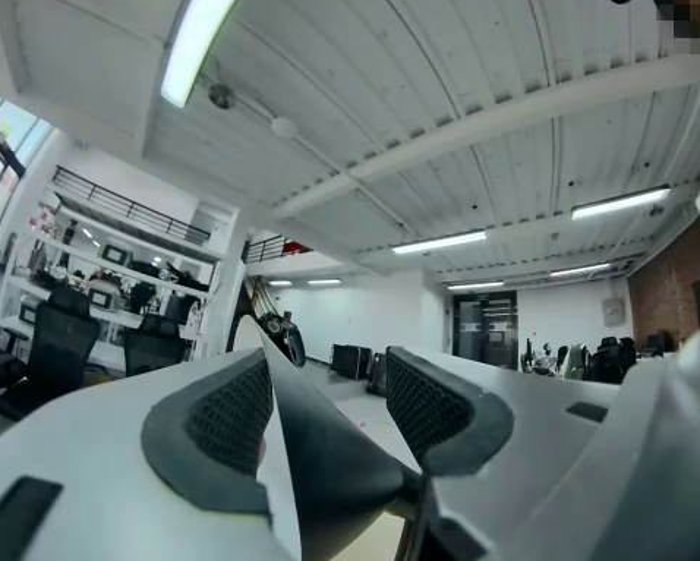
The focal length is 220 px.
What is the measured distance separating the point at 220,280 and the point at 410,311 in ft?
12.022

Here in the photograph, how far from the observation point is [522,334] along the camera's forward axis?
470.9 centimetres

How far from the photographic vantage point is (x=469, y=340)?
5369 mm

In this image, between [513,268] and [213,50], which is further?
[513,268]

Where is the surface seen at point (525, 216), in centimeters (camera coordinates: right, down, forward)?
(232.9, -75.7, 245.9)

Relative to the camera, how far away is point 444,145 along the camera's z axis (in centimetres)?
142.5

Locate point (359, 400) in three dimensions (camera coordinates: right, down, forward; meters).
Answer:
(0.210, 2.304, 4.087)

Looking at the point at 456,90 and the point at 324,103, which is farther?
the point at 324,103

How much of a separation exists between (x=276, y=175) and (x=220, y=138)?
2.422ft

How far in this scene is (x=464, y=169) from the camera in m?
1.865

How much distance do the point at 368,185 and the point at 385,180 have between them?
0.700 feet

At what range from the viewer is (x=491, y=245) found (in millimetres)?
3446

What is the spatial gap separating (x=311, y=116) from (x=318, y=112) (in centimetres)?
8.1

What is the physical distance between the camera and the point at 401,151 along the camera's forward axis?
5.354 ft

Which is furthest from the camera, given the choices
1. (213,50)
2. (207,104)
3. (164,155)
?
(164,155)

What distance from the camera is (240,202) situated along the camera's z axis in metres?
2.584

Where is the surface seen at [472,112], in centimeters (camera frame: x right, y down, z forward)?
(94.9, -119.7, 125.0)

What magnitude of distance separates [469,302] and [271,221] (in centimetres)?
518.3

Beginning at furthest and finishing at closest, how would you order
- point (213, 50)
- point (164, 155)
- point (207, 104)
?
point (164, 155), point (207, 104), point (213, 50)

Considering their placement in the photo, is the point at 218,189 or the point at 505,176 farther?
the point at 218,189

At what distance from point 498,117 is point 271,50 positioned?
63.50 inches

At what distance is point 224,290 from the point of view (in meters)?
2.371

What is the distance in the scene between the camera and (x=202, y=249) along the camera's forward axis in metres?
1.885
